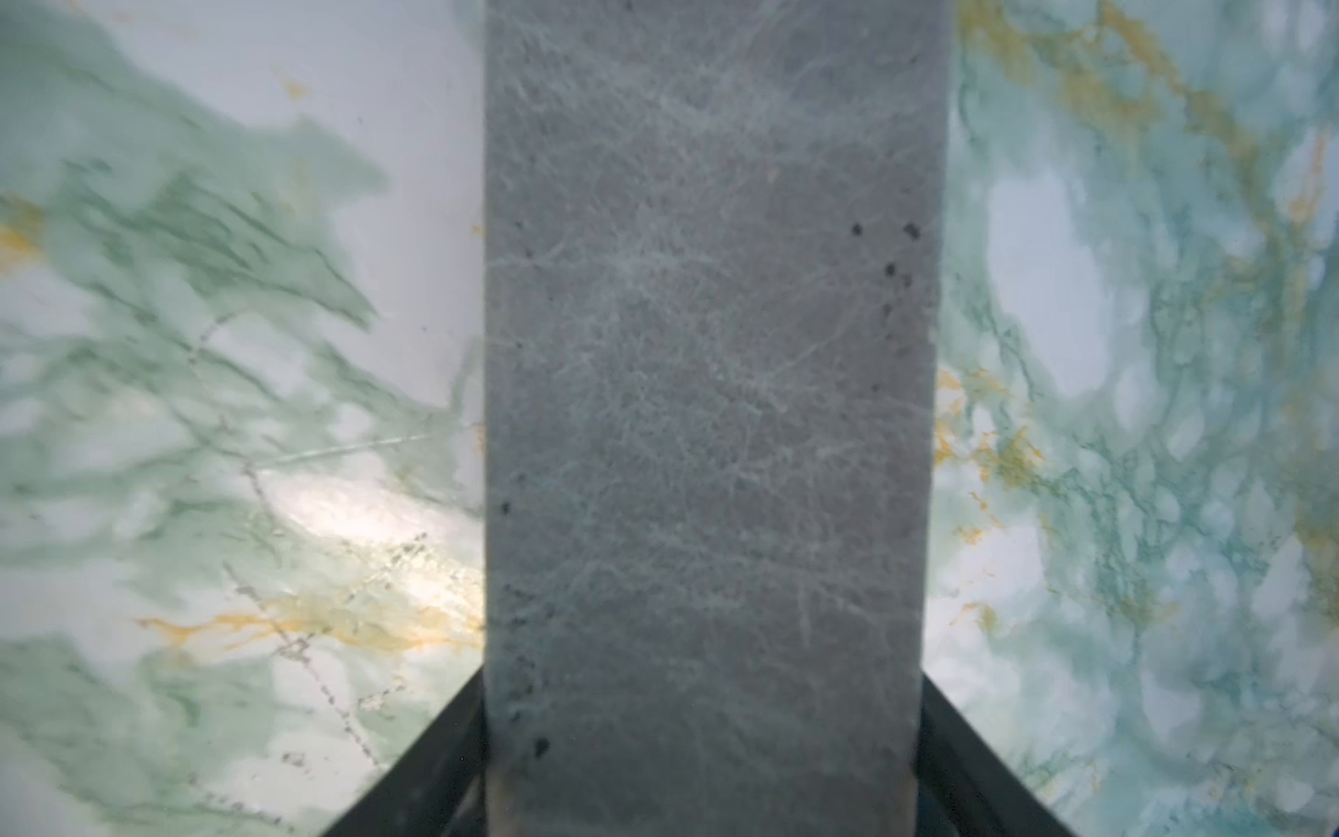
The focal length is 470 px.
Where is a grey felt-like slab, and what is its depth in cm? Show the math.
Location: (709, 364)
Edge pixels: (486, 417), (932, 419)
Span in pixels = √((932 - 486)² + (419 - 417)²) = 446 px
True span ≈ 6.3 cm
Depth = focal length × true span / span in pixels = 470 × 6.3 / 446 = 6.6 cm
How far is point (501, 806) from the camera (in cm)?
7.1
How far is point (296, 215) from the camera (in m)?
0.093
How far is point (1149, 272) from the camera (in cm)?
16.6
